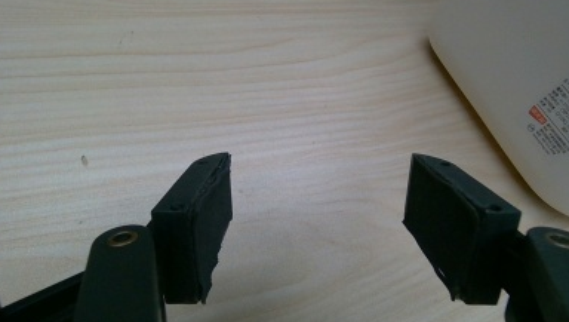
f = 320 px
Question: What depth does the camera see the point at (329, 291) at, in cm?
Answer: 13.1

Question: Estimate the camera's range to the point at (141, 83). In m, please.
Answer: 0.172

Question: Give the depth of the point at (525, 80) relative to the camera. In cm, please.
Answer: 15.5

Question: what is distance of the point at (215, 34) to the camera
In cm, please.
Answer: 20.1

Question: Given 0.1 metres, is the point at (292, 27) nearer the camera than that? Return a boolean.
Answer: false

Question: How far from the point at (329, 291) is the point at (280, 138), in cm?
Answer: 7.7

